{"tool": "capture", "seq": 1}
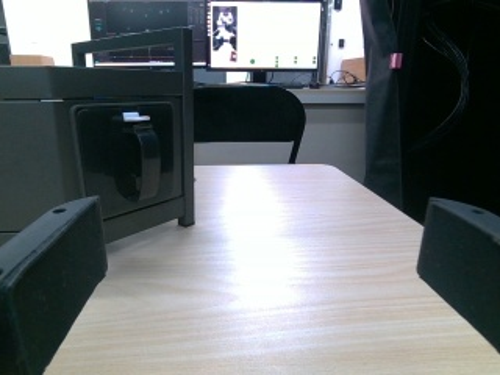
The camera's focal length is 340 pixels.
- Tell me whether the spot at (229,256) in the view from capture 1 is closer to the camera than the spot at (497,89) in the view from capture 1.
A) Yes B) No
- A
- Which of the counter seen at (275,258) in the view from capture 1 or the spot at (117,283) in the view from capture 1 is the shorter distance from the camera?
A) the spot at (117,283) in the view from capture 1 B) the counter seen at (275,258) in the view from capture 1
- A
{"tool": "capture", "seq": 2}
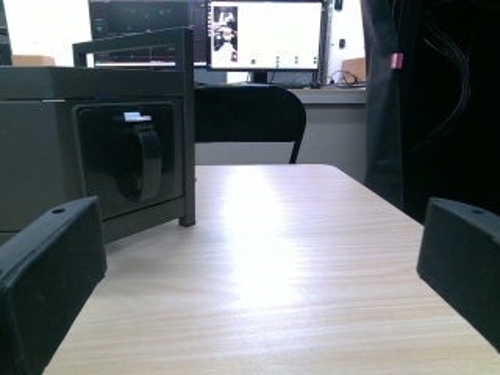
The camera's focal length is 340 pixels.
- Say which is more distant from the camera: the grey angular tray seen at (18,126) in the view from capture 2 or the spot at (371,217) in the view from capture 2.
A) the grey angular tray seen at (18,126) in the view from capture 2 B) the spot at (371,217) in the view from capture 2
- B
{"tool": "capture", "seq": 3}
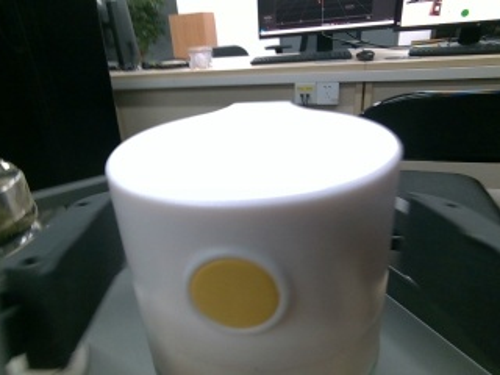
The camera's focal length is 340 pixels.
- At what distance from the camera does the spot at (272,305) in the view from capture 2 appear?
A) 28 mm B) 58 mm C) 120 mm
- C
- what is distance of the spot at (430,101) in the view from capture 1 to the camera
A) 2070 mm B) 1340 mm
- B
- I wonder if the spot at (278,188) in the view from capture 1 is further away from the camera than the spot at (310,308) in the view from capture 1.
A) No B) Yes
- B
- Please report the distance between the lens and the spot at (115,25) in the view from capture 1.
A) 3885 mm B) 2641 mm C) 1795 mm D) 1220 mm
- C
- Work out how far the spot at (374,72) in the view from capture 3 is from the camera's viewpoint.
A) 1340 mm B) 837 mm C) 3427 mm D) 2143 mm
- A
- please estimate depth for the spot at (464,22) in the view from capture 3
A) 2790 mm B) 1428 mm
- B
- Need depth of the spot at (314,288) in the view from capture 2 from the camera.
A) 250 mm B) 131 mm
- B
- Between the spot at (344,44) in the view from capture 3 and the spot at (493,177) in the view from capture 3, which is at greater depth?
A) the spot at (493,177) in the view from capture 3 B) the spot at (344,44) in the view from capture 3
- B
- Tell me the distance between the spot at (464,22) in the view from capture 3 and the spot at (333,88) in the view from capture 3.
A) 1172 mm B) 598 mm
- B
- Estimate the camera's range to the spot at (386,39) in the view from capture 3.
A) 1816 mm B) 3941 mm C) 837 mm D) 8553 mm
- A
